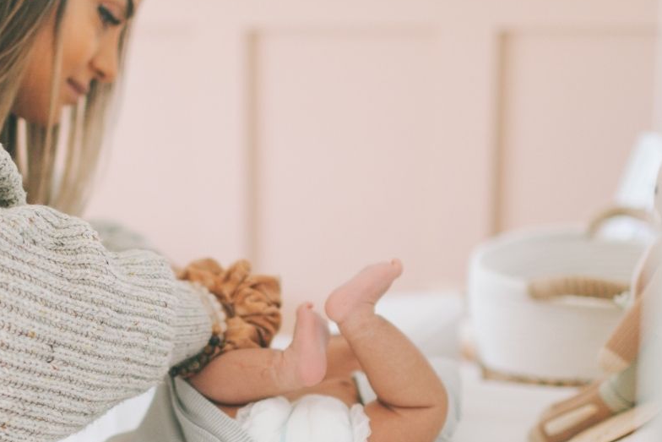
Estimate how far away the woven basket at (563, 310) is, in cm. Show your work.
Edges: (467, 270), (637, 270)
Real size ≈ 20.7 cm
Size in the image = 637 - 467 = 170 px
Focal length ≈ 1110 px
Depth = focal length × real size / size in the image = 1110 × 20.7 / 170 = 135.2 cm
